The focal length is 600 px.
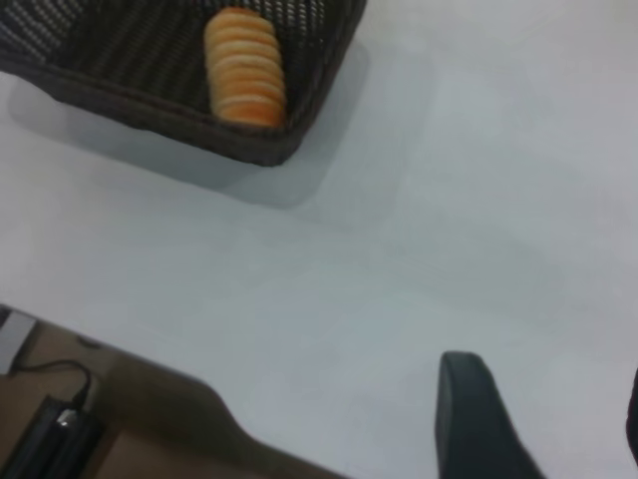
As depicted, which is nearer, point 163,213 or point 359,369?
point 359,369

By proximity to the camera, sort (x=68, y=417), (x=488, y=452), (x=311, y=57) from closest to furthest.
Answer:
(x=488, y=452), (x=311, y=57), (x=68, y=417)

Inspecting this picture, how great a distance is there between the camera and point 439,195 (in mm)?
514

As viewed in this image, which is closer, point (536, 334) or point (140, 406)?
point (536, 334)

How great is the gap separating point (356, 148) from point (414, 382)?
209 millimetres

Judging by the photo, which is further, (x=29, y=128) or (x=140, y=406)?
(x=140, y=406)

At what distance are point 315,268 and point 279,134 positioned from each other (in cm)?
11.8

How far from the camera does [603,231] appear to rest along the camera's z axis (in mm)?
498

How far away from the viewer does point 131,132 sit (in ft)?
1.79

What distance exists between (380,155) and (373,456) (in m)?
0.25

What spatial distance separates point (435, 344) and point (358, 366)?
2.40 inches

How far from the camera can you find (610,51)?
1.879ft

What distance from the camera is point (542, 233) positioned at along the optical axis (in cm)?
49.8

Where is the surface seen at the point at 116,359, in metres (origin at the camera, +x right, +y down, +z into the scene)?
(-0.433, 0.253, 1.338)

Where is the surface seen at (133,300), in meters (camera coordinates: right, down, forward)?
(-0.142, 0.044, 0.480)

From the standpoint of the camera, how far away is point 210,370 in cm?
45.5

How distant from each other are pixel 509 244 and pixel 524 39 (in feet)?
0.71

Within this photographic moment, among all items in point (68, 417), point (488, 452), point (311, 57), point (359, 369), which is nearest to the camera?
point (488, 452)

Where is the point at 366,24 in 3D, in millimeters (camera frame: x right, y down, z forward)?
(51, -214, 592)

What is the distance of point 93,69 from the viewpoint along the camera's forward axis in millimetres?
566

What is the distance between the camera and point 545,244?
494 millimetres

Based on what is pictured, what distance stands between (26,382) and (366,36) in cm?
111.7

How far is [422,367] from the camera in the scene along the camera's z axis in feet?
1.49
